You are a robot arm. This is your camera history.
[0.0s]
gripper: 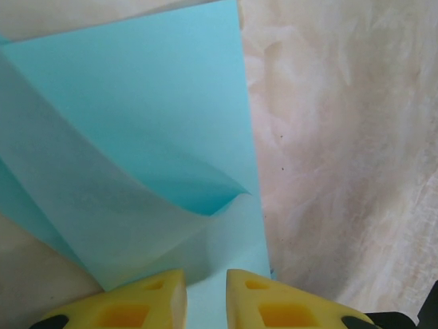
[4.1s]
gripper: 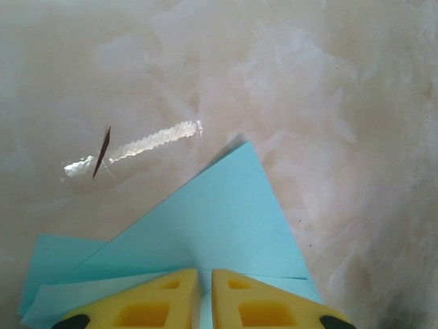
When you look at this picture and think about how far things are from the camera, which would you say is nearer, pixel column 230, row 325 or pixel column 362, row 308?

pixel column 230, row 325

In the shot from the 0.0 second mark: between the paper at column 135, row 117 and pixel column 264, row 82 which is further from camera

pixel column 264, row 82

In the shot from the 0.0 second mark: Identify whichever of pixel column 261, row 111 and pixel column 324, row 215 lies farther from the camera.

pixel column 324, row 215

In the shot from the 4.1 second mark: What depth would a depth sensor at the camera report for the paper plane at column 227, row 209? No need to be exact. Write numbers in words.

four inches

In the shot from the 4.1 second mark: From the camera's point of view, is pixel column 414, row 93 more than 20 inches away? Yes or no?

no

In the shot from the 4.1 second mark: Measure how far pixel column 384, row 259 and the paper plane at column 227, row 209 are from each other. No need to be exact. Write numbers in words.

four inches

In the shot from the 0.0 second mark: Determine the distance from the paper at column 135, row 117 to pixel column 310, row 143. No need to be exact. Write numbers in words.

three inches

